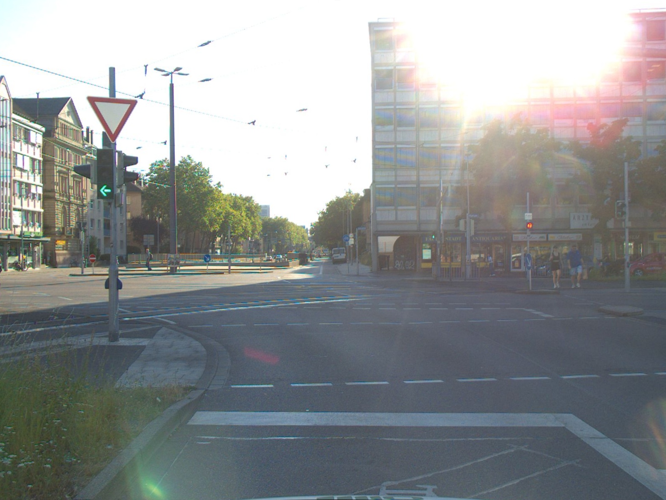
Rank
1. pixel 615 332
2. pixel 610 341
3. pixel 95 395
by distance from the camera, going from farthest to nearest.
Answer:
1. pixel 615 332
2. pixel 610 341
3. pixel 95 395

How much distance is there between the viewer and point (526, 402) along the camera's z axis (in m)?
7.01

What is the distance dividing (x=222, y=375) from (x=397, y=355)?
2.88 m

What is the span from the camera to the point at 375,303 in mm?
20220

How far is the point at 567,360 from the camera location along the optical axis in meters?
9.81

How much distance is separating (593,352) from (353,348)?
12.3 ft

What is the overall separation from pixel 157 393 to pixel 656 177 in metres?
46.9

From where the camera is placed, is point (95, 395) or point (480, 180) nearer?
point (95, 395)

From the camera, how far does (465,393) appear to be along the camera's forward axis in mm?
7292

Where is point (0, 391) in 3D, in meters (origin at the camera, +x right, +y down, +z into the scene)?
(-2.58, 1.05, 5.24)

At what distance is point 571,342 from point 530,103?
45.9 m

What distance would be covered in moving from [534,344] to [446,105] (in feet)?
149

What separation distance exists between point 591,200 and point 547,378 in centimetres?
4361

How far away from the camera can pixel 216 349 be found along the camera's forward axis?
10598 mm

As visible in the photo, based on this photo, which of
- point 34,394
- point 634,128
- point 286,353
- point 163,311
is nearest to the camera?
point 34,394

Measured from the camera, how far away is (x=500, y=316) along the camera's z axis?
16.3 metres

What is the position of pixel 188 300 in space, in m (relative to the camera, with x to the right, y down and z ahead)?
(-4.77, 1.58, 22.22)

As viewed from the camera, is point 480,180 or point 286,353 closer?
point 286,353

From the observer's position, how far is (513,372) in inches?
348

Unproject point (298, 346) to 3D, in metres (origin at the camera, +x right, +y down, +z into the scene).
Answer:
(-0.56, 1.50, 10.92)

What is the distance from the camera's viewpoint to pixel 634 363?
9453 millimetres

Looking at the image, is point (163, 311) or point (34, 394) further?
point (163, 311)

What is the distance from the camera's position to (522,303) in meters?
19.8
